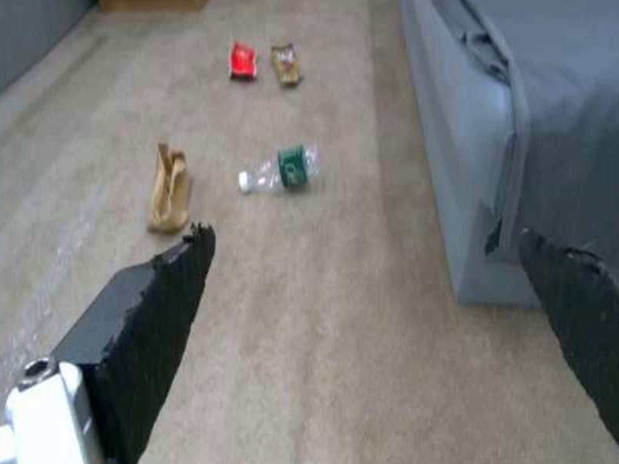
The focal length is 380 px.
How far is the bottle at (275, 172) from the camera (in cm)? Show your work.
Real size ≈ 17.3 cm
Endpoints: (239, 183), (317, 160)
Size in the image = √((317 − 239)² + (183 − 160)²) = 81 px
Depth = focal length × real size ÷ size in the image = 380 × 17.3 ÷ 81 = 81.2 cm
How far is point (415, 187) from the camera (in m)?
0.831
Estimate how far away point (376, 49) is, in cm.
126.4
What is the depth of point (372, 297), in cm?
65.3
